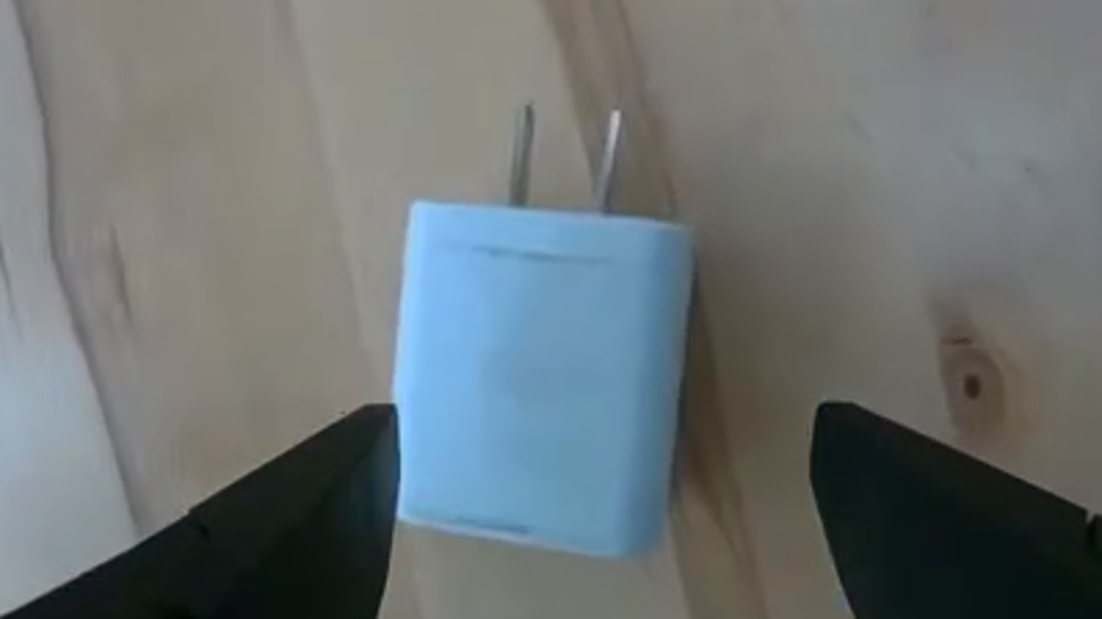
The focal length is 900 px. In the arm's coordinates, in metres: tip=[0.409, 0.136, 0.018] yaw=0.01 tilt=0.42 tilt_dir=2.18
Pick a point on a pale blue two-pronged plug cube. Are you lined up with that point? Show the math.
Pale blue two-pronged plug cube: pixel (545, 374)
Spot straight below the gripper: (617, 429)
Gap right in the image ~ -0.009 m
Gap up in the image ~ 0.007 m
Image right, in the arm's axes = (cos(yaw), sin(yaw)) = (cos(0.01), sin(0.01)) = (1.000, 0.010)
Image up, in the arm's axes = (-sin(yaw), cos(yaw)) = (-0.010, 1.000)
Move = gap right * image right + gap up * image up = -0.009 * (1.000, 0.010) + 0.007 * (-0.010, 1.000) = (-0.009, 0.007) m
New position = tip + move = (0.409, 0.136) + (-0.009, 0.007) = (0.400, 0.143) m
Distance to move = sqrt((-0.009)**2 + 0.007**2) = 0.011 m
Lined up (within 0.02 m)? 0.011 < 0.02, so yes
